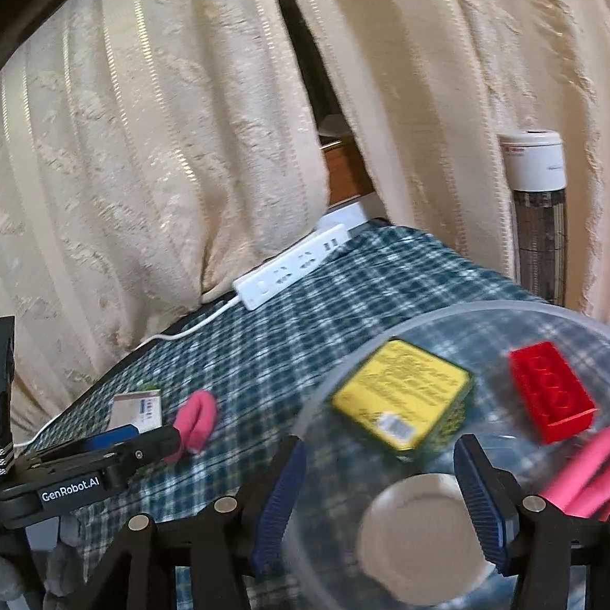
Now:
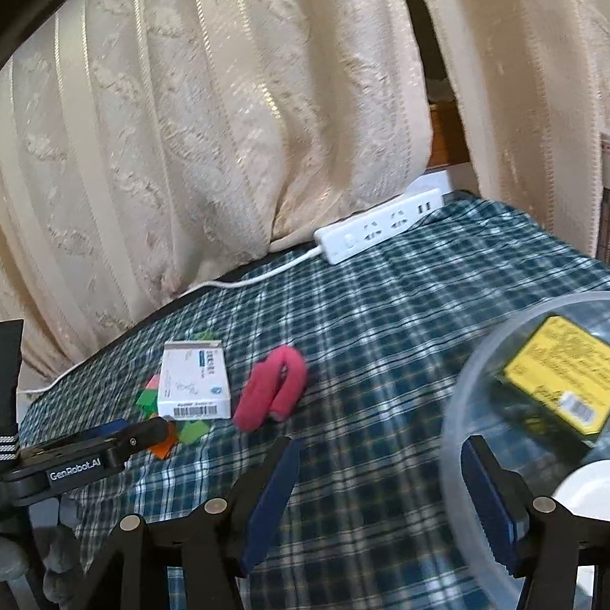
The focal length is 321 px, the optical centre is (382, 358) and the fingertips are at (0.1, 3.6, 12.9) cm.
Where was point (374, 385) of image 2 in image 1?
[261, 418]
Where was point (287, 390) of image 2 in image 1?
[199, 428]
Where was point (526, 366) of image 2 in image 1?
[352, 392]
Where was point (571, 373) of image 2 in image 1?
[396, 393]
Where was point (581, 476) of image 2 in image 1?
[393, 492]
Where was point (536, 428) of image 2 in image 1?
[373, 446]
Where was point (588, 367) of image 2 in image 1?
[415, 385]
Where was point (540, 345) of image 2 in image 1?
[371, 370]
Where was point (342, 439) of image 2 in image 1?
[236, 465]
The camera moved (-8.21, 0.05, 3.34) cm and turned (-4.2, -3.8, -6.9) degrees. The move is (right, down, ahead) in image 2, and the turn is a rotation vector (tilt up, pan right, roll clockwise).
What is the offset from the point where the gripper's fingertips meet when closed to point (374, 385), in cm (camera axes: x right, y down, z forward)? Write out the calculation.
In image 1: (261, 418)
Lens distortion: too large to triangulate
Estimated depth ~ 22.6 cm
Right of the camera = (x - centre x) * depth / focal length = (374 - 382) * 22.6 / 321 = -0.6 cm
Down from the camera = (y - centre y) * depth / focal length = (385 - 358) * 22.6 / 321 = 1.9 cm
Offset = (right, down, depth) - fingertips = (-0.6, 1.9, 22.6) - (0.1, 3.6, 12.9) = (-0.7, -1.7, 9.7) cm
If I closed now, would that point be between the fingertips? no
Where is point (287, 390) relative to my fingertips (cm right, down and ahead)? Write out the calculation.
In image 1: (199, 428)
Lens distortion: too large to triangulate
Estimated depth ~ 22.9 cm
Right of the camera ~ -7.0 cm
Down from the camera ~ 2.4 cm
Offset = (right, down, depth) - fingertips = (-7.0, 2.4, 22.9) - (0.1, 3.6, 12.9) = (-7.1, -1.2, 10.0) cm
If I closed now, would that point be between the fingertips? no
